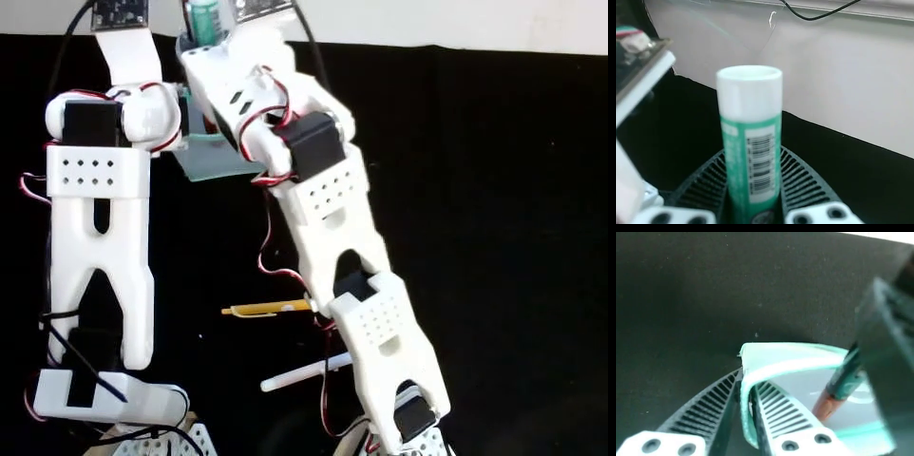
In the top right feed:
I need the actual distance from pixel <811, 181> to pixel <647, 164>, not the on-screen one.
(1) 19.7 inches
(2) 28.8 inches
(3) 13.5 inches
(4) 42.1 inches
(1) 19.7 inches

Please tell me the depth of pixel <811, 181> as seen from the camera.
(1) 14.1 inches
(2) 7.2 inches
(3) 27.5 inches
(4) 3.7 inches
(4) 3.7 inches

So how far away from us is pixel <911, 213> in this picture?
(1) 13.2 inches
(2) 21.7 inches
(1) 13.2 inches

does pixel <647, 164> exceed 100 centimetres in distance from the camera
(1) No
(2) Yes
(1) No

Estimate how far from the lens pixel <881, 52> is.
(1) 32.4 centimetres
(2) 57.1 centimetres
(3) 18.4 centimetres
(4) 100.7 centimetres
(1) 32.4 centimetres

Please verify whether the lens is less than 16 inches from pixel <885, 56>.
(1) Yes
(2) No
(1) Yes

